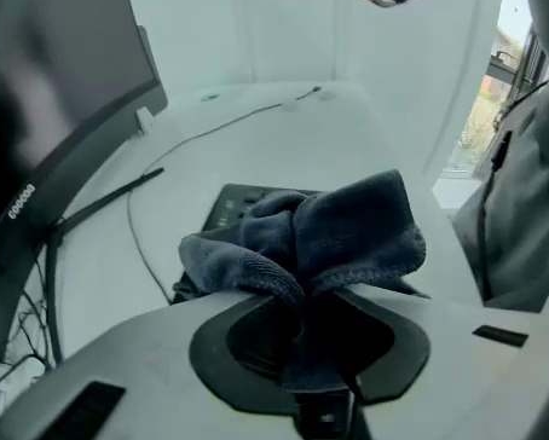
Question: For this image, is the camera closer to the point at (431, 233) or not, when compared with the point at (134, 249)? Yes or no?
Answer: Yes.

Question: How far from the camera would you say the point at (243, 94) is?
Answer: Approx. 44.8 centimetres.

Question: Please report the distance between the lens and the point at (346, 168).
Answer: Approx. 22.3 centimetres.

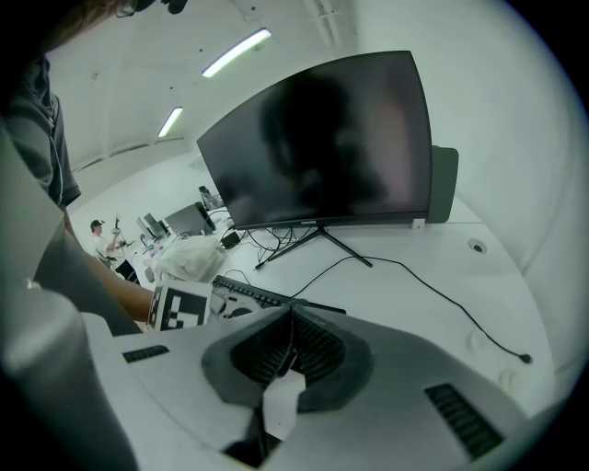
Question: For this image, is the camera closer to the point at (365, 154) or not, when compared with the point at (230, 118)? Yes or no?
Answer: Yes.

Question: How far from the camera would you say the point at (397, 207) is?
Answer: Approx. 27.4 centimetres.

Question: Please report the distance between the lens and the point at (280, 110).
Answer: Approx. 23.8 centimetres.

